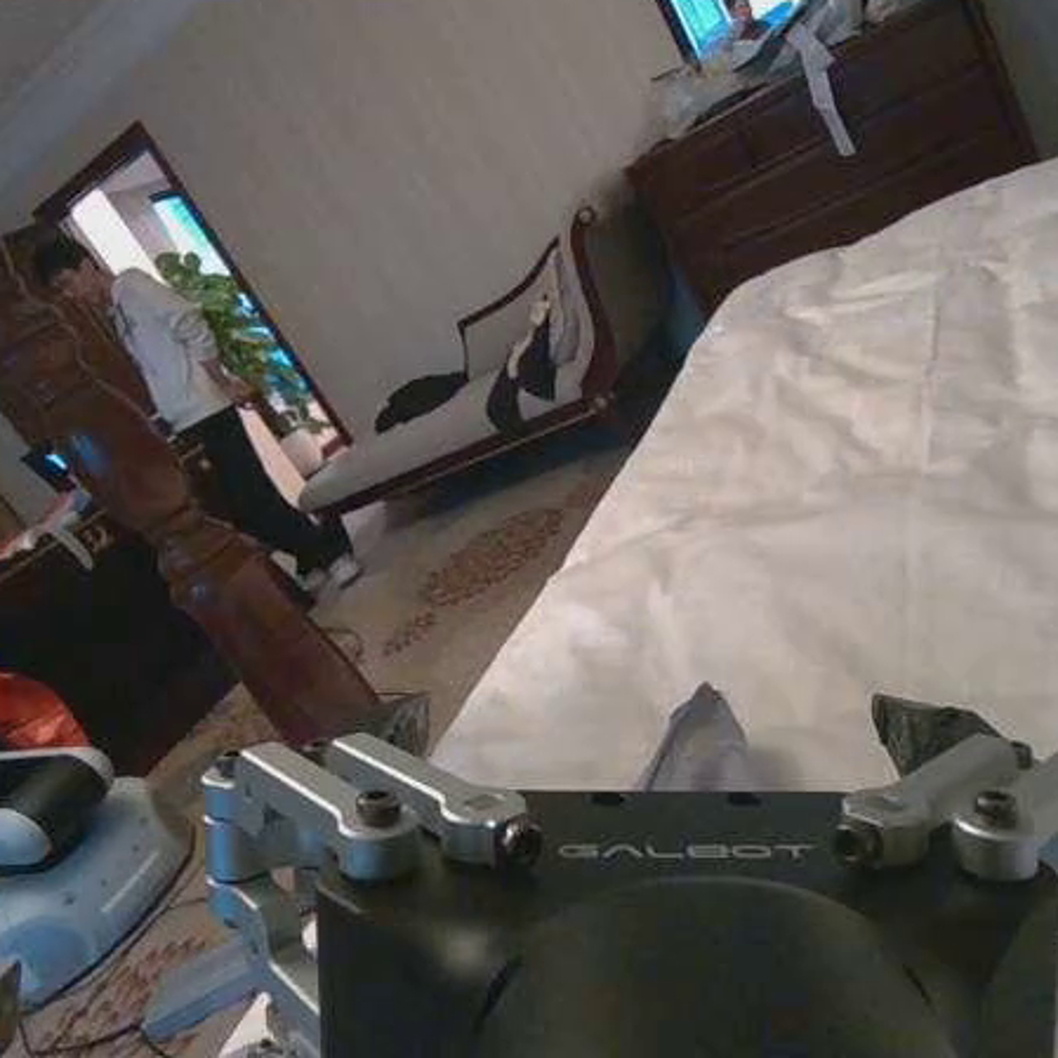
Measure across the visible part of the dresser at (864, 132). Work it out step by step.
Physical size ≈ 114.4 cm
Endpoints: (660, 228), (1004, 67)
Size in pixels = √((1004 - 660)² + (228 - 67)²) = 380 px
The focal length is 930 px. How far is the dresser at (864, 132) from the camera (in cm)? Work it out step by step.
Depth = focal length × physical size / size in pixels = 930 × 114.4 / 380 = 280.0 cm
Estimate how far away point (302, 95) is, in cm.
389.2
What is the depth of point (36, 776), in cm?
206.7
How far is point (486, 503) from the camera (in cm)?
379.3
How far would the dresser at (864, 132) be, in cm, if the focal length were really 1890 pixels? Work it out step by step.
Depth = focal length × physical size / size in pixels = 1890 × 114.4 / 380 = 569.0 cm
